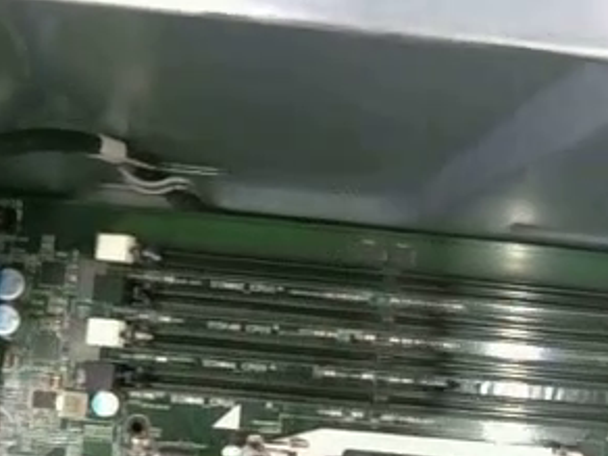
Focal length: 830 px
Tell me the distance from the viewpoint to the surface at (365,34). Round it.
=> 3 in.
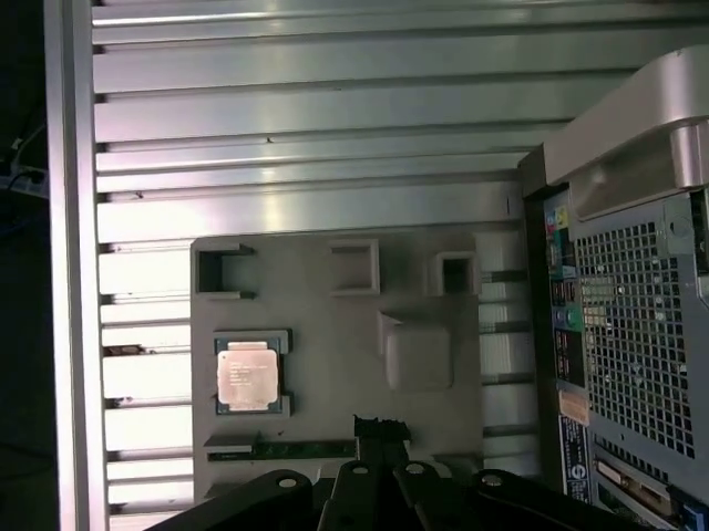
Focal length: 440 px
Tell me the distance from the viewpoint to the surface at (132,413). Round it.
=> 13 in.
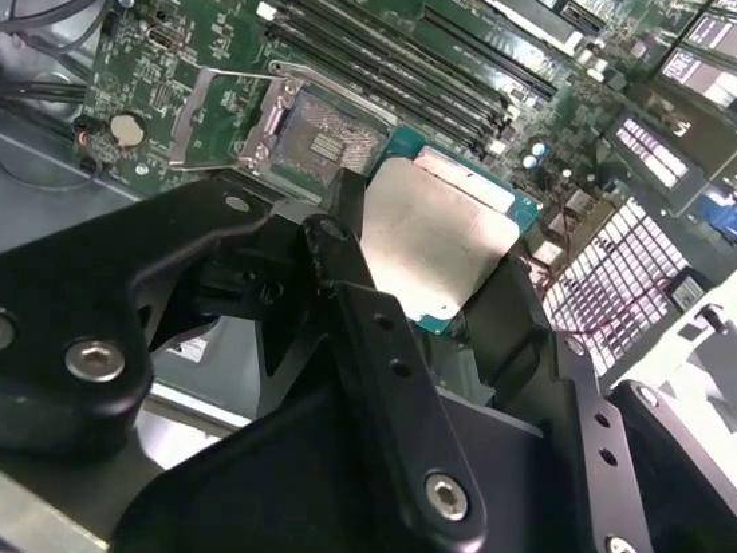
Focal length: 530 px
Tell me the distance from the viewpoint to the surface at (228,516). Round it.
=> 2 in.
